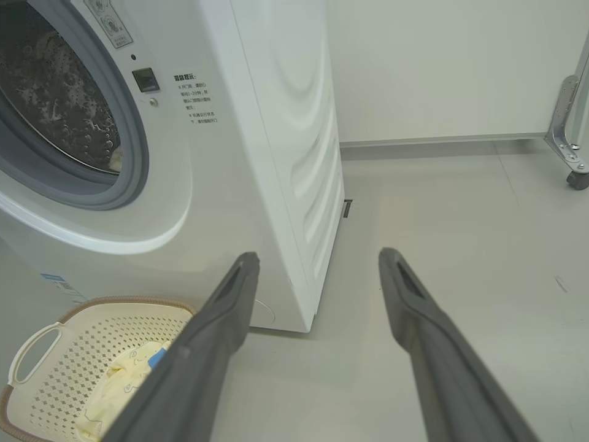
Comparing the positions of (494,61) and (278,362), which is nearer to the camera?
(278,362)

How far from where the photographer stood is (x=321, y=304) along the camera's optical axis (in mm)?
627

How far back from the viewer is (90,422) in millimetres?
495

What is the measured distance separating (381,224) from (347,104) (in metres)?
0.369

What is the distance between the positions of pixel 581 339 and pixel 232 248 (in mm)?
596

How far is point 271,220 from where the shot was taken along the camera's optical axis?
0.384m

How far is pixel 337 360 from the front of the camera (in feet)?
1.740

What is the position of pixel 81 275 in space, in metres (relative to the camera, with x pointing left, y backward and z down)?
(0.422, -0.625, 0.108)

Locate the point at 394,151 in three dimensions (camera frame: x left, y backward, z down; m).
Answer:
(-0.346, -1.027, -0.242)

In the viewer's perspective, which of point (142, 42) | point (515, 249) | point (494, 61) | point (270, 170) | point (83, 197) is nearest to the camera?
point (142, 42)

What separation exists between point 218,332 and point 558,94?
1024 millimetres

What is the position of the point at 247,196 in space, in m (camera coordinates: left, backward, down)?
(0.055, -0.361, -0.029)

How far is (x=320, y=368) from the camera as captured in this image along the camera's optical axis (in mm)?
527

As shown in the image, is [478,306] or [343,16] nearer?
[478,306]

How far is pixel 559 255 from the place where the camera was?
588 millimetres

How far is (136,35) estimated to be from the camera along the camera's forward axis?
28.6 cm

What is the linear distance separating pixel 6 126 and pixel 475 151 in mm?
1129

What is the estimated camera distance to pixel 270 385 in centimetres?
52.5

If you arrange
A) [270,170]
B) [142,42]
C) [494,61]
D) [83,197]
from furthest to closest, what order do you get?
[494,61]
[83,197]
[270,170]
[142,42]

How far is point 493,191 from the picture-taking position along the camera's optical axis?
0.777m

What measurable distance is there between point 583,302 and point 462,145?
61.3 centimetres

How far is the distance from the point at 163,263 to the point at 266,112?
307 millimetres

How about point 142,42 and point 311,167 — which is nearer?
point 142,42
